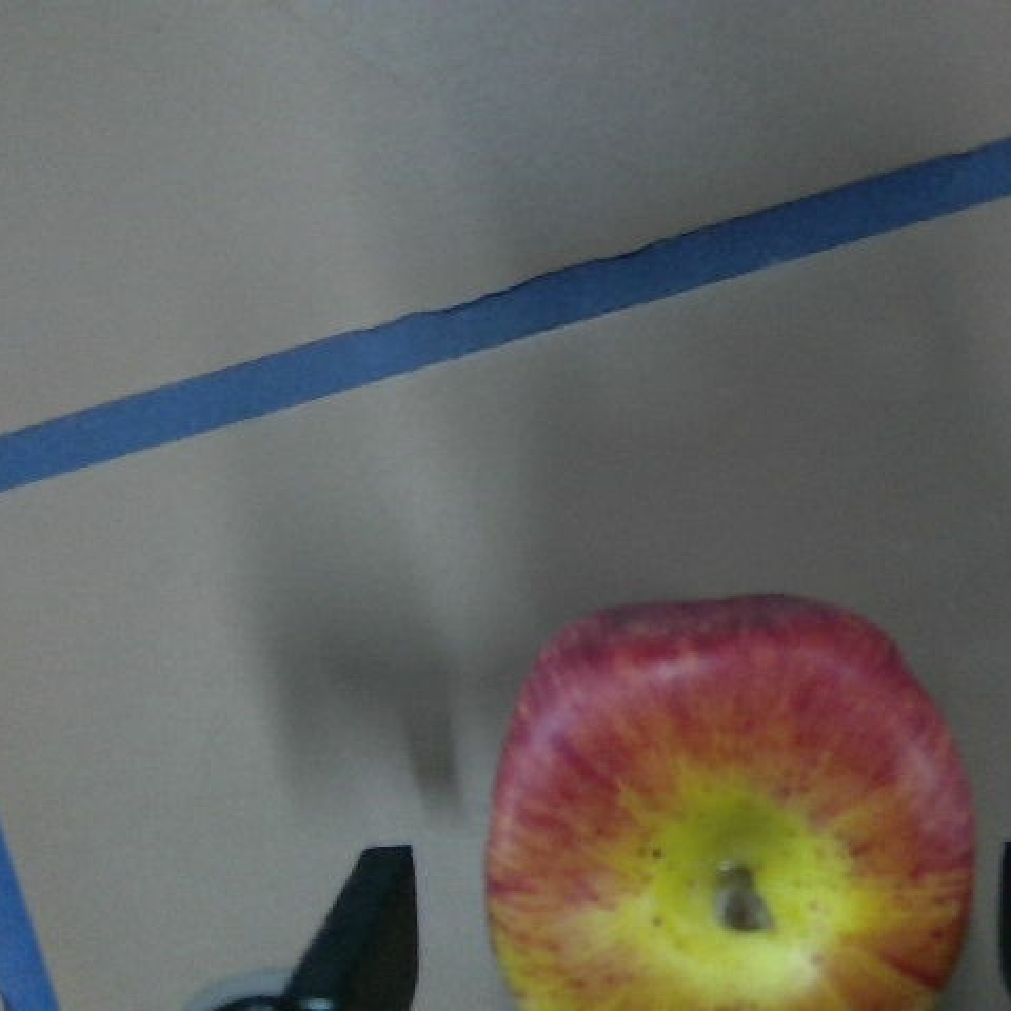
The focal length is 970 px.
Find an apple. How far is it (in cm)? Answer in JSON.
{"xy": [731, 811], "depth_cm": 11.7}
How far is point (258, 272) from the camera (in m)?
0.17
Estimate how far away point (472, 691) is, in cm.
17.5
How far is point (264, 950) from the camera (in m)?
0.18
